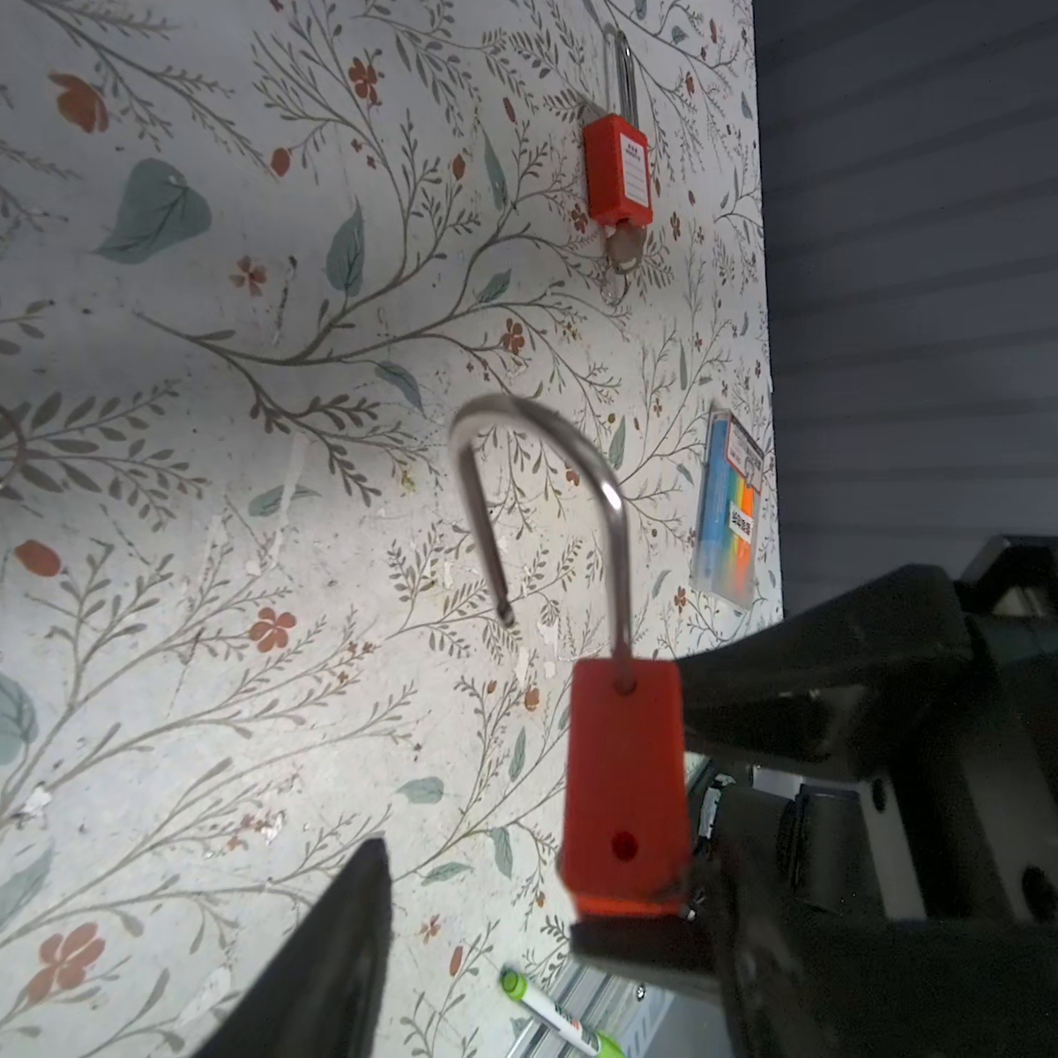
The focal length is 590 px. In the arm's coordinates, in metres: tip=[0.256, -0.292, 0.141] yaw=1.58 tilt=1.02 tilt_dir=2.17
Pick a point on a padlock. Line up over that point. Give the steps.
Padlock: at (623, 809)
Where the gripper would land: (182, 731)
Error right in the picture ≈ 0.013 m
Error up in the picture ≈ 0.007 m (as if seen from straight overhead; perspective puts the point's pixel below the landing spot)
Picture right, in the arm's axes = (cos(yaw), sin(yaw)) = (cos(1.58), sin(1.58)) = (-0.009, 1.000)
Picture up, in the arm's axes = (-sin(yaw), cos(yaw)) = (-1.000, -0.009)
Move = error right * picture right + error up * picture up = 0.013 * (-0.009, 1.000) + 0.007 * (-1.000, -0.009) = (-0.007, 0.013) m
Target = tip + move = (0.256, -0.292) + (-0.007, 0.013) = (0.249, -0.279) m
Distance to move = sqrt((-0.007)^2 + 0.013^2) = 0.015 m
Lined up before the move (within 0.02 m)? 0.015 < 0.02, so yes
